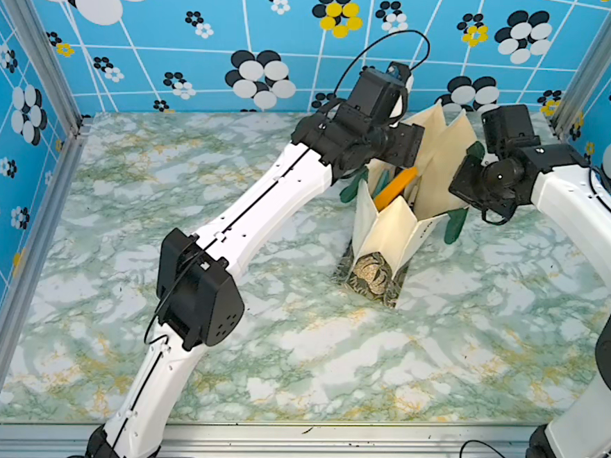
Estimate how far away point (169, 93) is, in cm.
121.2
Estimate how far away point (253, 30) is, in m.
1.087
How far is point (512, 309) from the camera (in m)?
0.933
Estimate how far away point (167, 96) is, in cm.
122.0
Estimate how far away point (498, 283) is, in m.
0.964
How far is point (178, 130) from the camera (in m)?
1.219
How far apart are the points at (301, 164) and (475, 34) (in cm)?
67.2
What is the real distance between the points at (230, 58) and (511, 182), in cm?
69.2
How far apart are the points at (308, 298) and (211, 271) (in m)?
0.448
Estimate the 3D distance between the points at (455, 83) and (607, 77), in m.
0.311
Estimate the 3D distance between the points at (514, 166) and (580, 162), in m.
0.073
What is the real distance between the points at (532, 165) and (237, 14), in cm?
66.3
